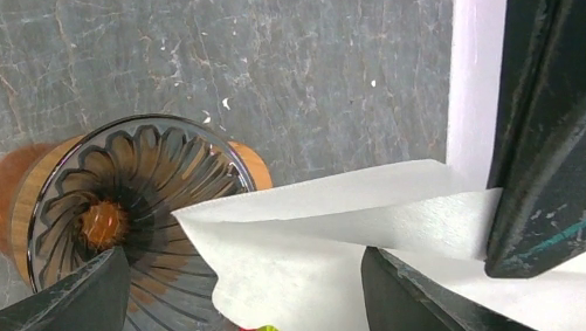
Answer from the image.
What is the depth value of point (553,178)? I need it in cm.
10.7
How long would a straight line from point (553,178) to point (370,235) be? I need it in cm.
4.9
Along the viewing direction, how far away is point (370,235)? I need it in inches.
5.5
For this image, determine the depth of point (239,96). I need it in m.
0.474
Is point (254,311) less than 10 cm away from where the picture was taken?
no
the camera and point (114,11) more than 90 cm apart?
no
